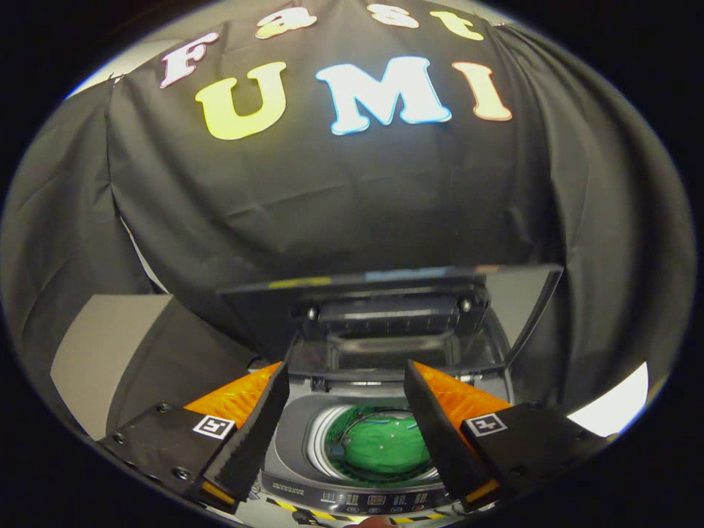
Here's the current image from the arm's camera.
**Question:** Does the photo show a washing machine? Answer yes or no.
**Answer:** yes

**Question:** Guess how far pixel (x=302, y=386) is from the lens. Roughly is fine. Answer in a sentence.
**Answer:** Pixel (x=302, y=386) has a depth from the camera of 33 centimeters.

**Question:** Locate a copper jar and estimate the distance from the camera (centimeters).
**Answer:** The camera can't see the copper jar from here.

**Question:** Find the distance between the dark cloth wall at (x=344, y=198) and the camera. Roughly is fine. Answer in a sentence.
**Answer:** The distance between the lens and the dark cloth wall at (x=344, y=198) is 71 centimeters.

